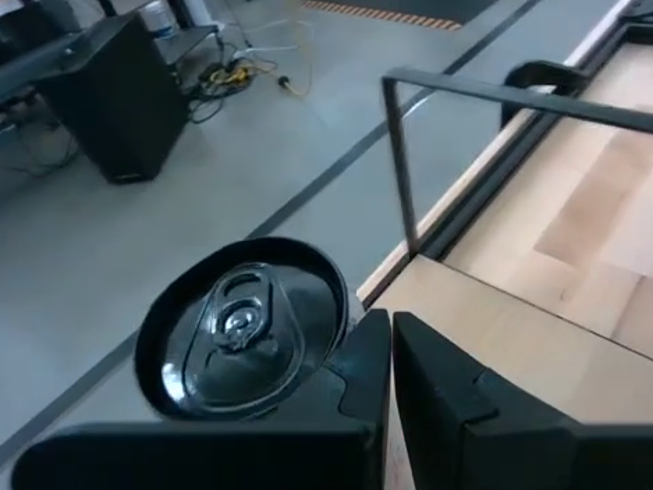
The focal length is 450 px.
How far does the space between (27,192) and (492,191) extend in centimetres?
267.1

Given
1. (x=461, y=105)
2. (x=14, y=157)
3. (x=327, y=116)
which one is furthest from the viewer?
(x=14, y=157)

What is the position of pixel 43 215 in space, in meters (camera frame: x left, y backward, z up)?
(1.361, -2.232, 0.144)

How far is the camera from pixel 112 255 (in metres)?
1.875

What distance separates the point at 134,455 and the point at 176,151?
2.450 meters

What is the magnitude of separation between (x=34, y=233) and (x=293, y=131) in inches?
50.72

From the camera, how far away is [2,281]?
1954 mm

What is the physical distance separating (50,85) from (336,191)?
119.3cm

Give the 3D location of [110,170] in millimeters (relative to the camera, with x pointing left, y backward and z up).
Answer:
(997, -2135, 345)

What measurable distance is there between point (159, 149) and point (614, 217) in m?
2.183

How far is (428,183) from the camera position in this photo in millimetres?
1679

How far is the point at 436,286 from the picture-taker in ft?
0.950

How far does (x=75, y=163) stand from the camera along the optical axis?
2.505 metres

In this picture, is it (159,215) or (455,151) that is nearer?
(455,151)

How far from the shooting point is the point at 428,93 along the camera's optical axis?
2.090m

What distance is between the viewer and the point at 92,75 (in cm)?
180.6

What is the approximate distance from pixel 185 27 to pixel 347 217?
7.201ft

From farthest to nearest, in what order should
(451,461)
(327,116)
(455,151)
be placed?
(327,116)
(455,151)
(451,461)

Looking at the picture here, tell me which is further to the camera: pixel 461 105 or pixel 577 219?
pixel 461 105

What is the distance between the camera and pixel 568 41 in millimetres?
2094

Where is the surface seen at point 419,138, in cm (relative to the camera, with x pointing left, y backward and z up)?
(-39.2, -187.7, 44.6)

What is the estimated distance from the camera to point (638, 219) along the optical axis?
0.335 metres

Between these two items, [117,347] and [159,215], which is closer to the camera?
[117,347]
